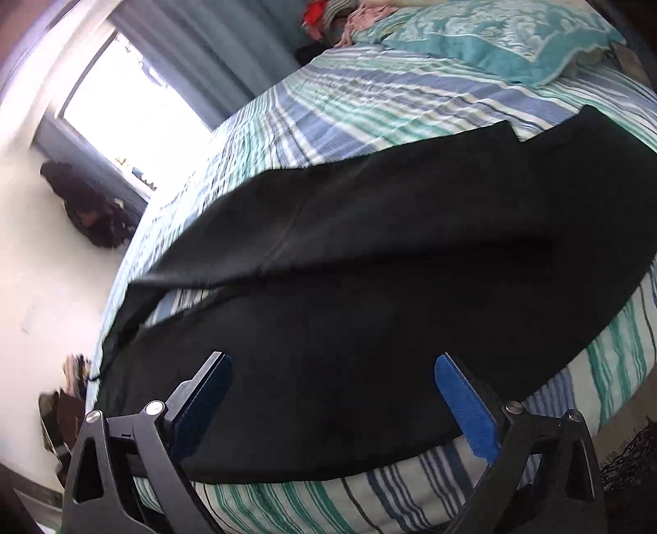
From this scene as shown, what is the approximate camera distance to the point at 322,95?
0.532 metres

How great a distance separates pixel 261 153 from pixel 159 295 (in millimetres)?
354

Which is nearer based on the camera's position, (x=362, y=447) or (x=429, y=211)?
(x=362, y=447)

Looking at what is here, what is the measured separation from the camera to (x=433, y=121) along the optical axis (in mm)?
221

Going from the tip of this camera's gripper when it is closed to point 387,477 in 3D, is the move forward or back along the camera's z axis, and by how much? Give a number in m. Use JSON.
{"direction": "back", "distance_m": 0.034}

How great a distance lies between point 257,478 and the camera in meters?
0.118

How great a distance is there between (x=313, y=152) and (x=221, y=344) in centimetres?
28.9

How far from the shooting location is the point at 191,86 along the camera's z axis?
1.451m

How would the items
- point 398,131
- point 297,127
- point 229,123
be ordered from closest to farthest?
point 398,131 → point 297,127 → point 229,123

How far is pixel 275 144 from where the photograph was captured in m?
0.465

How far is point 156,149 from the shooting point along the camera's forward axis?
7.634ft

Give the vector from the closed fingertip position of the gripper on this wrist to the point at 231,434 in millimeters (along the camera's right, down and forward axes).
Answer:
(-68, 64, 7)

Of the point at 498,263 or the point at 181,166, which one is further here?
the point at 181,166

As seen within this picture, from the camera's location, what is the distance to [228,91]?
162.4 cm

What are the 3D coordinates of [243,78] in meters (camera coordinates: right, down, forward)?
(-0.768, -1.768, 1.549)

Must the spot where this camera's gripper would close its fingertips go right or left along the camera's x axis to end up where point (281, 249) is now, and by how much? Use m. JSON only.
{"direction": "left", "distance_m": 0.043}

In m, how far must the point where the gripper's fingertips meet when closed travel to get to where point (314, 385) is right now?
0.024

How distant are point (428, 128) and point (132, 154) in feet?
11.634

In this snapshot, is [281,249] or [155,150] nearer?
[281,249]

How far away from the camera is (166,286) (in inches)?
12.35

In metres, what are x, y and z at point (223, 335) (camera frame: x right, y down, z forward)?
(-0.090, 0.044, 0.193)

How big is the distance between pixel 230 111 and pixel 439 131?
2371mm

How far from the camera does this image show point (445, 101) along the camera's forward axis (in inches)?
9.20

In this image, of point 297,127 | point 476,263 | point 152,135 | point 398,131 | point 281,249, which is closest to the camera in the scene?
point 476,263

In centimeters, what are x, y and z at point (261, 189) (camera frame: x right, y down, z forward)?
(-8.2, -10.9, 27.2)

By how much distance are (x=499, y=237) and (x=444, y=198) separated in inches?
1.81

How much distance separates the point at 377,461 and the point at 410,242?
120mm
